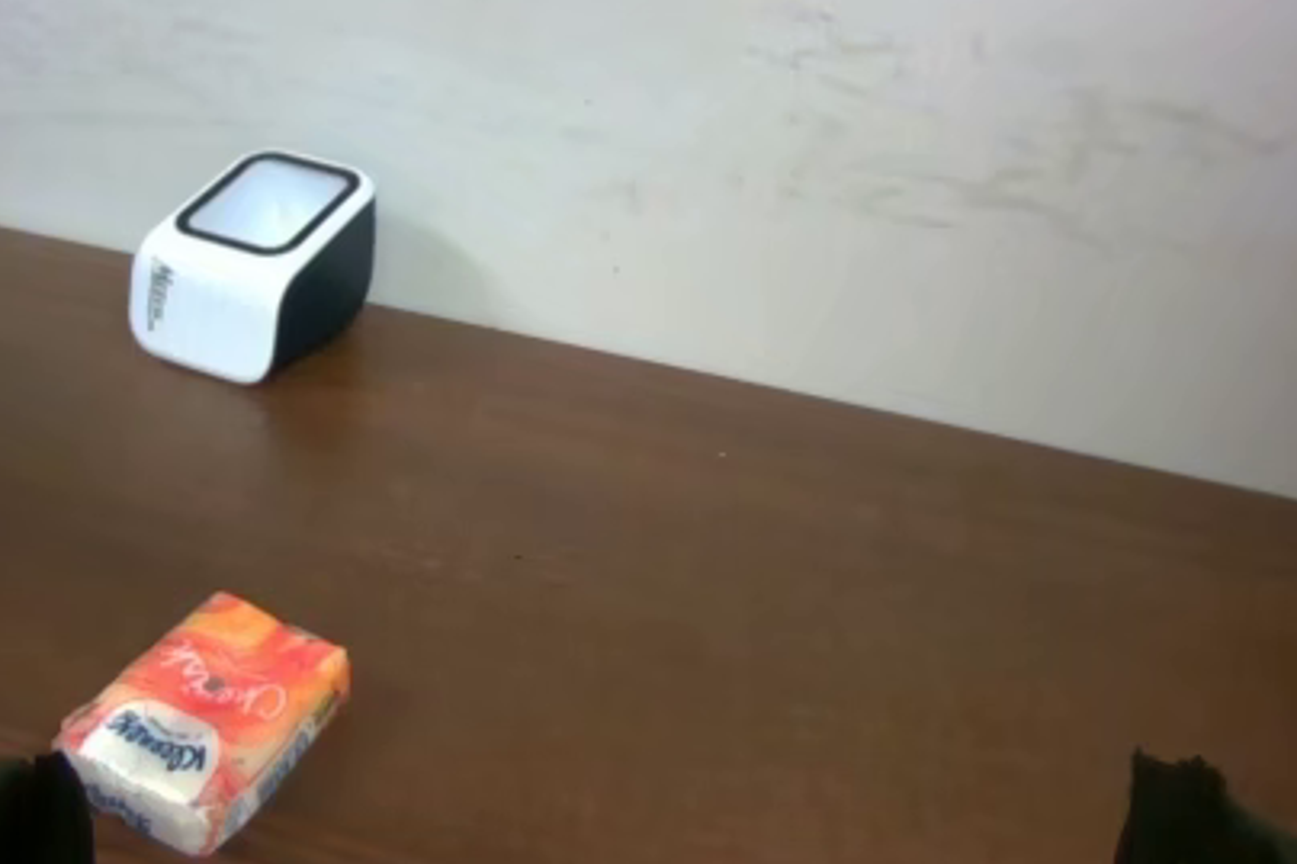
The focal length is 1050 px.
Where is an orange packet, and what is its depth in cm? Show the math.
Pixel: (187, 740)
Endpoints: (115, 811), (296, 629)
Span in pixels = √((296 - 115)² + (811 - 629)²) = 257 px
True span ≈ 7.5 cm
Depth = focal length × true span / span in pixels = 1050 × 7.5 / 257 = 30.6 cm
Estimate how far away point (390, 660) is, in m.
0.372
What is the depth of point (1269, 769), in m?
0.387
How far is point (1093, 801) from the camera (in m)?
0.359
